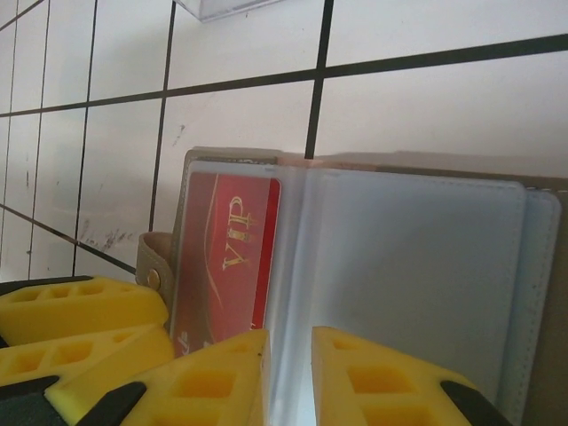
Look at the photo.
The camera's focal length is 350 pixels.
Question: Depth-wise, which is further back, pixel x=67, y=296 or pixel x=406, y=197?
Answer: Pixel x=67, y=296

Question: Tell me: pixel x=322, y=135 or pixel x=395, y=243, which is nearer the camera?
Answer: Pixel x=395, y=243

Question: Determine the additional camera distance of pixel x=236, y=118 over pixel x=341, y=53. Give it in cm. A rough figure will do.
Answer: ~3 cm

